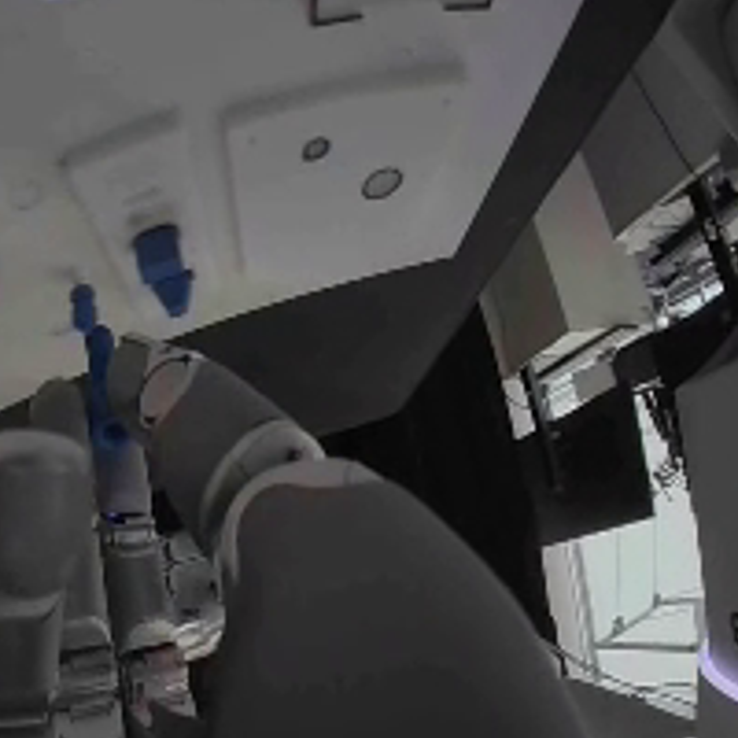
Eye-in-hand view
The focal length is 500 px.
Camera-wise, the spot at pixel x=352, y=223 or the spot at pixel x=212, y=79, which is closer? the spot at pixel x=212, y=79
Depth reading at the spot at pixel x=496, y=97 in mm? 251 mm
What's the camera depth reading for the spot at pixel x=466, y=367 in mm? 1576 mm
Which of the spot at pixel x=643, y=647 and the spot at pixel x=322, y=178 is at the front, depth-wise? the spot at pixel x=322, y=178
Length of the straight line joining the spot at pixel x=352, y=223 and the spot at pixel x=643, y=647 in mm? 4142 mm
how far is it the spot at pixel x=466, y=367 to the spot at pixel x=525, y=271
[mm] 298 mm
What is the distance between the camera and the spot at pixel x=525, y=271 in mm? 1546 mm
